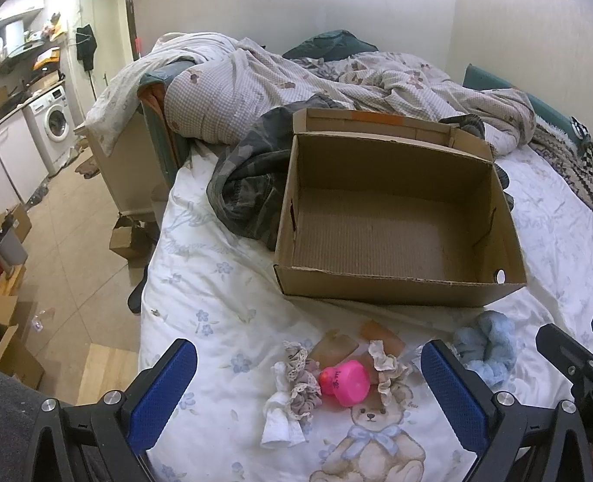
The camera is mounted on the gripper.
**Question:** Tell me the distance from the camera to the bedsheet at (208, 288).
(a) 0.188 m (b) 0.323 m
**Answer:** (b)

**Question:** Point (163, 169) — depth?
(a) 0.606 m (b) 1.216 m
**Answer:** (a)

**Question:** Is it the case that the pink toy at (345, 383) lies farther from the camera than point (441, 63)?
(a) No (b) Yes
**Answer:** (a)

